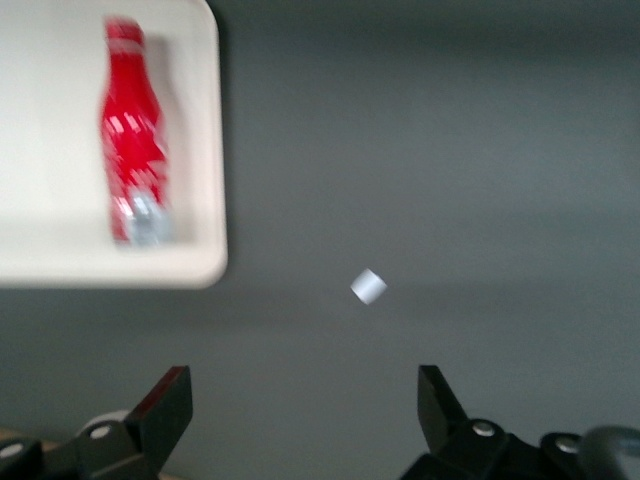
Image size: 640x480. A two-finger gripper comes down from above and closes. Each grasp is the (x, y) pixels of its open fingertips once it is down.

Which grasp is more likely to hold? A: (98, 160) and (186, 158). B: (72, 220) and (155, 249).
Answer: A

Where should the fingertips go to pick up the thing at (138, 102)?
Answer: [[99, 139], [180, 139]]

